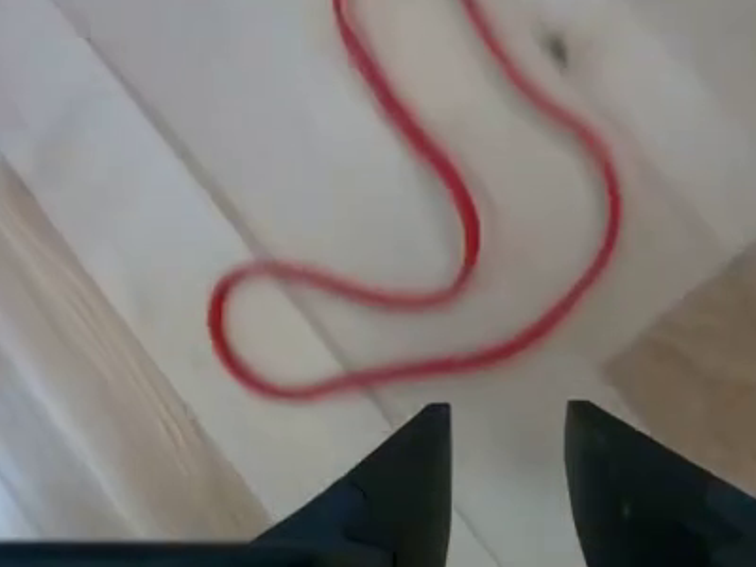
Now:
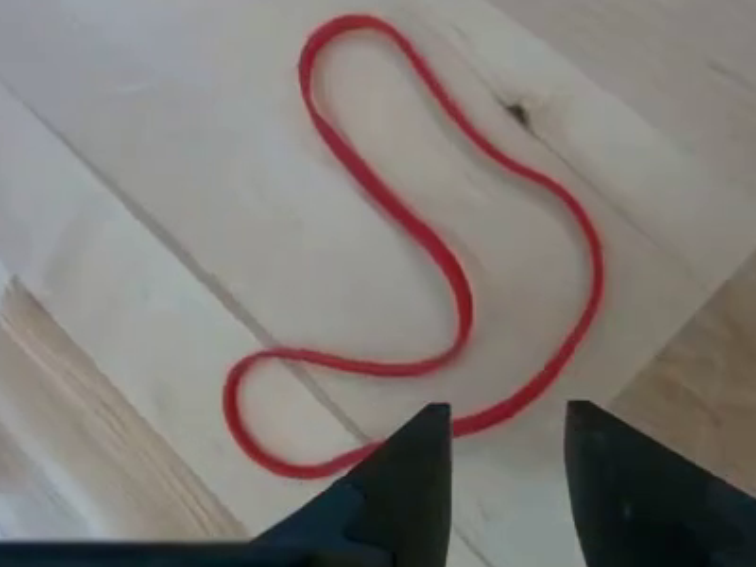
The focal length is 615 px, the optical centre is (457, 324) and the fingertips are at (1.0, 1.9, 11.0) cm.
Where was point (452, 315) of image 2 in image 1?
[458, 249]
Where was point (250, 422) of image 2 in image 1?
[234, 339]
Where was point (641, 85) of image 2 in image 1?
[690, 34]
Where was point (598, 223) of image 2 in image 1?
[621, 173]
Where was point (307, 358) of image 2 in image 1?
[303, 278]
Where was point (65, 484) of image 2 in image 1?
[38, 386]
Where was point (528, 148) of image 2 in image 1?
[561, 85]
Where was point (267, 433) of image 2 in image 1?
[251, 352]
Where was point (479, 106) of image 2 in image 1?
[516, 35]
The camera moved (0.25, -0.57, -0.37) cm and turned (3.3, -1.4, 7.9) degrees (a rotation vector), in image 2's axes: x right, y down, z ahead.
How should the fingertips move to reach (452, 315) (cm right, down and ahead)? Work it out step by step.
Same point in image 1: (458, 249)
Lens distortion: small
With the camera's turn undone = (458, 249) rotated by (-3.3, 1.4, -7.9) degrees = (465, 284)
Parallax in y = 284 − 315 = -31 px
Pixels from centre = 284 − 324 = -40 px
Depth = (focal length × move down − pixels from centre × move ahead) / parallax = (615 × (-0.57) − (-40) × (-0.37)) / (-31) = (-350.55 − 14.8) / (-31) = -365.35 / (-31) = 11.8 cm
Right of the camera = (x − centre x) × depth / focal length = (452 − 457) × 11.8 / 615 = -0.1 cm
Down from the camera = (y − centre y) × depth / focal length = (315 − 324) × 11.8 / 615 = -0.2 cm
From the fingertips = (right, down, depth) − fingertips = (-0.1, -0.2, 11.8) − (1.0, 1.9, 11.0) = (-1.1, -2.1, 0.8) cm
Would closing now pinch that exact spot? maybe
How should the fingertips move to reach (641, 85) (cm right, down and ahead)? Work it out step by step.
Same point in image 1: (690, 34)
Lens distortion: small
With the camera's turn undone = (690, 34) rotated by (-3.3, 1.4, -7.9) degrees = (662, 44)
Parallax in y = 44 − 85 = -41 px
Pixels from centre = 44 − 324 = -280 px
Depth = (focal length × move down − pixels from centre × move ahead) / parallax = (615 × (-0.57) − (-280) × (-0.37)) / (-41) = (-350.55 − 103.6) / (-41) = -454.15 / (-41) = 11.1 cm
Right of the camera = (x − centre x) × depth / focal length = (641 − 457) × 11.1 / 615 = 3.3 cm
Down from the camera = (y − centre y) × depth / focal length = (85 − 324) × 11.1 / 615 = -4.3 cm
From the fingertips = (right, down, depth) − fingertips = (3.3, -4.3, 11.1) − (1.0, 1.9, 11.0) = (2.3, -6.2, 0.1) cm
Would closing now pinch that exact spot? no
